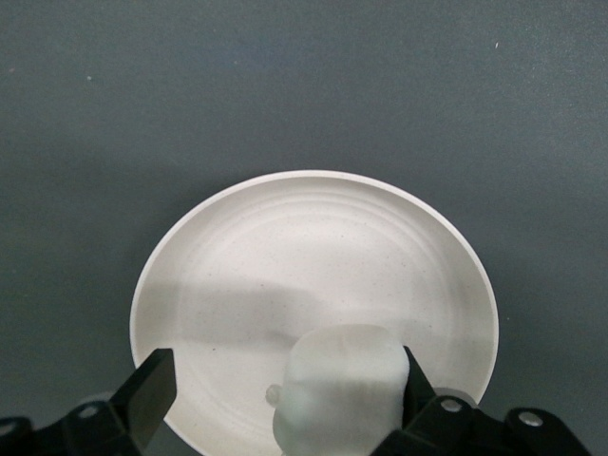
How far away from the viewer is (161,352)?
14.4 cm

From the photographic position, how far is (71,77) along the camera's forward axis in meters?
0.19

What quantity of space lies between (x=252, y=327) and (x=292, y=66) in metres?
0.15

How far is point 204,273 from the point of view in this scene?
213 mm

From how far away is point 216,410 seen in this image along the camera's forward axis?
232mm

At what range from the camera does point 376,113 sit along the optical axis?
0.19 metres

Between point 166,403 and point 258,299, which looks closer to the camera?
point 166,403

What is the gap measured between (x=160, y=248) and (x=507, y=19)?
0.20 meters

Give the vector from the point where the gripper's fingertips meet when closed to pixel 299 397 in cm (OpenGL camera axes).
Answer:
(0.8, 0.2, 3.0)

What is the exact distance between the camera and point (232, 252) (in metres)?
0.21

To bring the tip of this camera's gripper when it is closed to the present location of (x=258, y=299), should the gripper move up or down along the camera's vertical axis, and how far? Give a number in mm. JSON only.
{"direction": "up", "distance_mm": 22}

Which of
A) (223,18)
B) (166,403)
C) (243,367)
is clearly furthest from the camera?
(243,367)

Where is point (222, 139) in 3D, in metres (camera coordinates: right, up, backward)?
(-0.045, 0.050, -0.197)

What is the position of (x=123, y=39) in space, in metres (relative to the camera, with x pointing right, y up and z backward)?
(-0.093, 0.097, -0.184)

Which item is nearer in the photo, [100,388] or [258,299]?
[258,299]

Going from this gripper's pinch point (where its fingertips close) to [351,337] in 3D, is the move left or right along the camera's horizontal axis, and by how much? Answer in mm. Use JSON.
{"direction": "right", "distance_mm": 28}

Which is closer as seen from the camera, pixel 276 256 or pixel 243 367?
pixel 276 256

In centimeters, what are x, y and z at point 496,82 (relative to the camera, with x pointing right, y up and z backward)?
(9.6, 7.6, -18.5)

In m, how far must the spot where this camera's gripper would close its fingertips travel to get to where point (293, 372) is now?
0.03

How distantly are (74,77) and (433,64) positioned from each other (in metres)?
0.18

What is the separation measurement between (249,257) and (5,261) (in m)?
0.15

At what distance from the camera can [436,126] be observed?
0.630ft

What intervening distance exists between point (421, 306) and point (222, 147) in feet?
0.48

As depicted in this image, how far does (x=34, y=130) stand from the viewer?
0.20 m

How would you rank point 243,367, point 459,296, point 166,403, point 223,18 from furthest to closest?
1. point 243,367
2. point 459,296
3. point 223,18
4. point 166,403

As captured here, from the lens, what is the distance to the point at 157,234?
0.21 m
